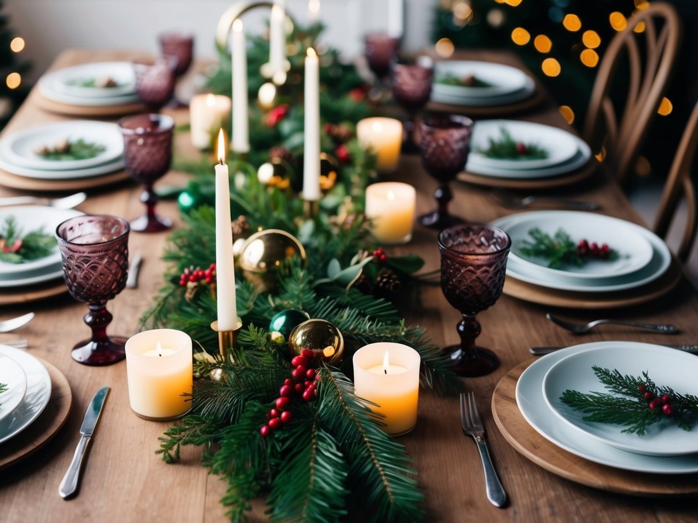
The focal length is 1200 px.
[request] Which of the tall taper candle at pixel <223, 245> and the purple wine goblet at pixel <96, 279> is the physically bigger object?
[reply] The tall taper candle.
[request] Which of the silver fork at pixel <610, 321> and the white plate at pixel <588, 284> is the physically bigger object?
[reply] The white plate.
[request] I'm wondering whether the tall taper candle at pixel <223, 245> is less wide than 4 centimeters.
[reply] Yes.
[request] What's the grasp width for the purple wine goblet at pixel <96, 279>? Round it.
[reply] 8 centimeters.
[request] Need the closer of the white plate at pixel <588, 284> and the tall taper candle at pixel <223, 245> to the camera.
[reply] The tall taper candle.
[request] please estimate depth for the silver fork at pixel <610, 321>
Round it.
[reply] 167 centimeters.
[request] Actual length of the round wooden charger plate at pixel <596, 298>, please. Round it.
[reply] 25 centimeters.
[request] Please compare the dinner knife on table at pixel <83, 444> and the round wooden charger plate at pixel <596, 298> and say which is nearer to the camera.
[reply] The dinner knife on table.
